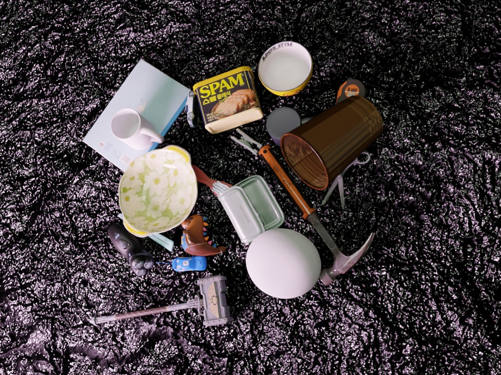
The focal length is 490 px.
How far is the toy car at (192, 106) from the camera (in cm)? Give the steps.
Edge pixels: (189, 91), (194, 127)
Physical size ≈ 8.6 cm
Apparent size = √((194 - 189)² + (127 - 91)²) = 36 px
Depth = focal length × physical size / apparent size = 490 × 8.6 / 36 = 117.1 cm
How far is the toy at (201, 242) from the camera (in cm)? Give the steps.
Edge pixels: (188, 218), (216, 254)
Physical size ≈ 10.1 cm
Apparent size = √((216 - 188)² + (254 - 218)²) = 46 px
Depth = focal length × physical size / apparent size = 490 × 10.1 / 46 = 107.6 cm
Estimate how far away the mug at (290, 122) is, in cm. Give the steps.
Edge pixels: (277, 144), (310, 117)
Physical size ≈ 9.1 cm
Apparent size = √((310 - 277)² + (144 - 117)²) = 43 px
Depth = focal length × physical size / apparent size = 490 × 9.1 / 43 = 103.7 cm
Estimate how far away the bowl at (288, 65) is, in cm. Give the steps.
Edge pixels: (285, 41), (285, 96)
Physical size ≈ 12.1 cm
Apparent size = 96 - 41 = 55 px
Depth = focal length × physical size / apparent size = 490 × 12.1 / 55 = 107.8 cm
